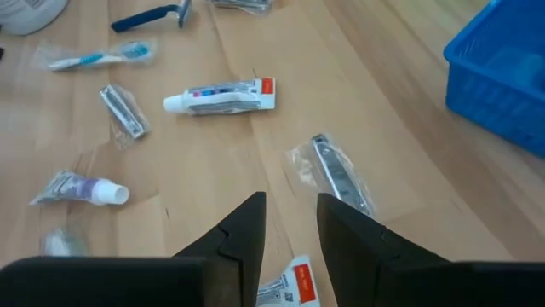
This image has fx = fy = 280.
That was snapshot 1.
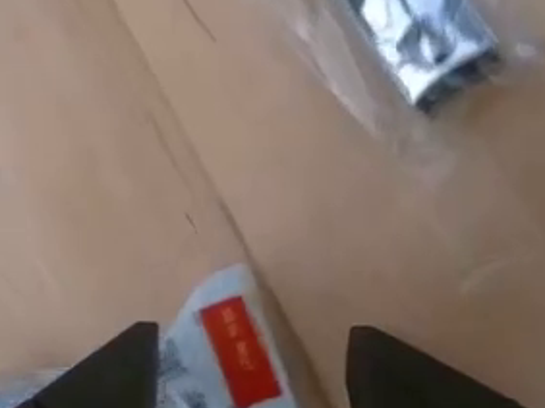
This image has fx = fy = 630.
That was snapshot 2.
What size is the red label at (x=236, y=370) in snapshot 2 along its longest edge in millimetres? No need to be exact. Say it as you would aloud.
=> Twenty-one millimetres.
